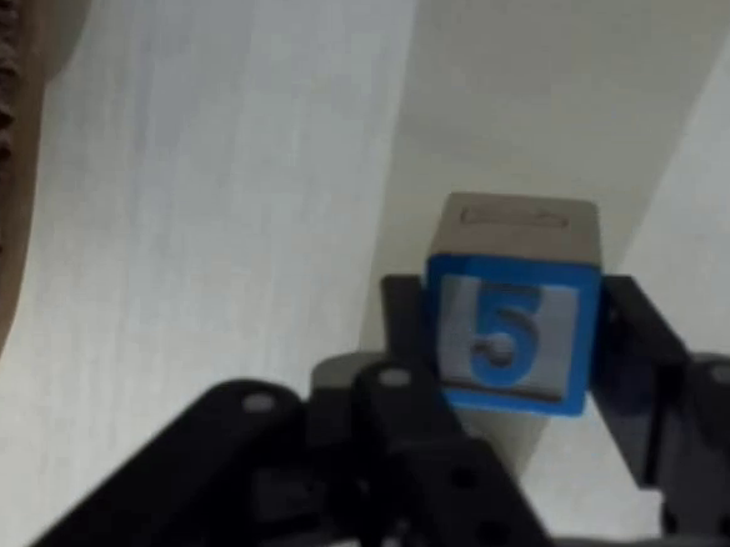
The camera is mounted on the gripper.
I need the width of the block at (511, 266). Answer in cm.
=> 2.8 cm.
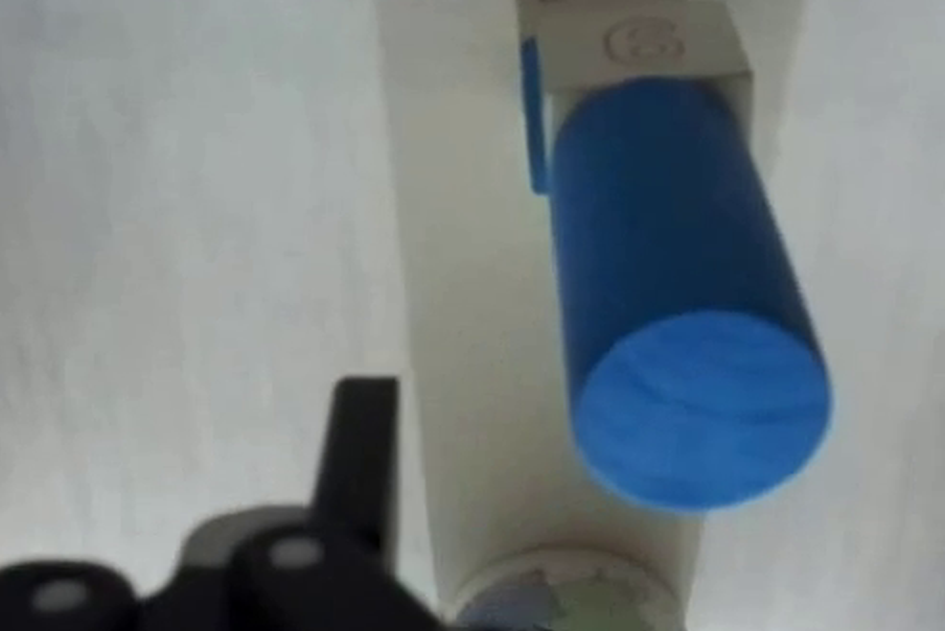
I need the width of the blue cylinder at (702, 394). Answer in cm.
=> 2.7 cm.
